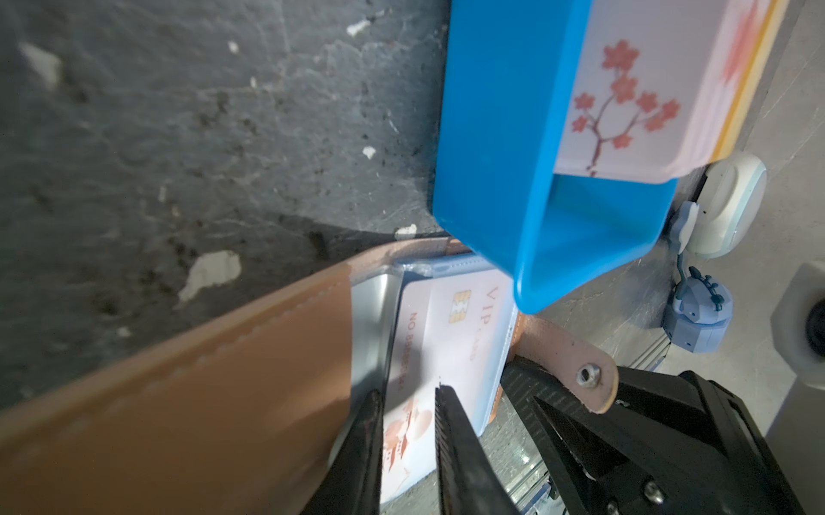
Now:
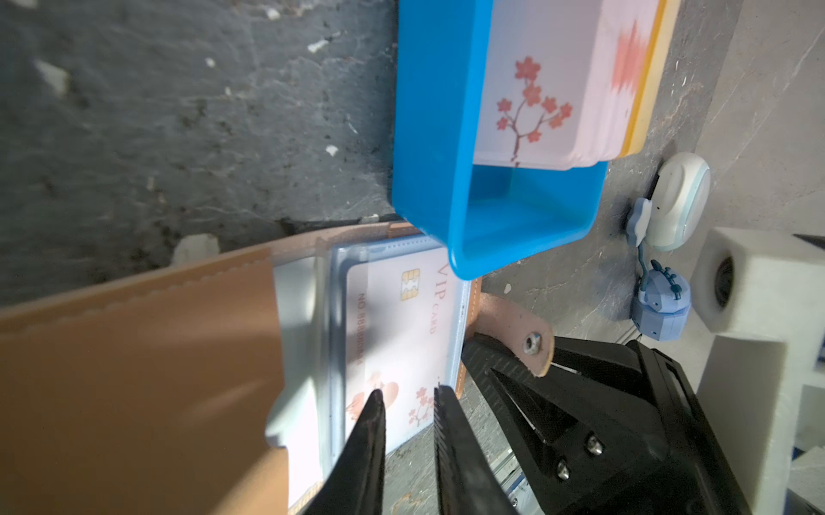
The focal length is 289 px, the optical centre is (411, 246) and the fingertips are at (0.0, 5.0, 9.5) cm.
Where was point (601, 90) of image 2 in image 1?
[713, 85]
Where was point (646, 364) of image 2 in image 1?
[708, 402]
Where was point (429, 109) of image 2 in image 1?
[492, 104]
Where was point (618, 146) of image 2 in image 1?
[710, 151]
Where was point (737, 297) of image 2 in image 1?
out of view
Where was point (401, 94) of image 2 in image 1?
[451, 86]
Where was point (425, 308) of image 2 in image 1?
[469, 333]
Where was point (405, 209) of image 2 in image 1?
[450, 221]
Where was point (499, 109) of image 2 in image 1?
[577, 106]
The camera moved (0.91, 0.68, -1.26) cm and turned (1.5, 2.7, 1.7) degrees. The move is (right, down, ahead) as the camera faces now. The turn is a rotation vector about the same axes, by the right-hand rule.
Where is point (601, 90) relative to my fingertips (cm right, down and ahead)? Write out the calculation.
In image 1: (713, 85)
Lens distortion: small
Corrected for the turn = (713, 85) rotated by (-1.5, -2.7, -1.7) degrees = (678, 94)
Shift in x = 678 - 601 = 77 px
Pixels from centre = 678 - 411 = 267 px
Depth = (focal length * move right - pixels from centre * move ahead) / shift = (289 * 0.91 - 267 * (-1.26)) / 77 = (262.99 - (-336.42)) / 77 = 599.41 / 77 = 7.8 cm
Right of the camera: about 5.1 cm
Down from the camera: about -3.9 cm
Offset = (right, down, depth) - fingertips = (5.1, -3.9, 7.8) - (0.0, 5.0, 9.5) = (5.1, -8.9, -1.7) cm
Between the fingers? no
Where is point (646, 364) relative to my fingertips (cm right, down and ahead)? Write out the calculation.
In image 1: (708, 402)
Lens distortion: small
Corrected for the turn = (708, 402) rotated by (-1.5, -2.7, -1.7) degrees = (689, 396)
Shift in x = 689 - 646 = 43 px
Pixels from centre = 689 - 411 = 278 px
Depth = (focal length * move right - pixels from centre * move ahead) / shift = (289 * 0.91 - 278 * (-1.26)) / 43 = (262.99 - (-350.28)) / 43 = 613.27 / 43 = 14.3 cm
Right of the camera: about 11.7 cm
Down from the camera: about 5.5 cm
Offset = (right, down, depth) - fingertips = (11.7, 5.5, 14.3) - (0.0, 5.0, 9.5) = (11.7, 0.5, 4.8) cm
Between the fingers? no
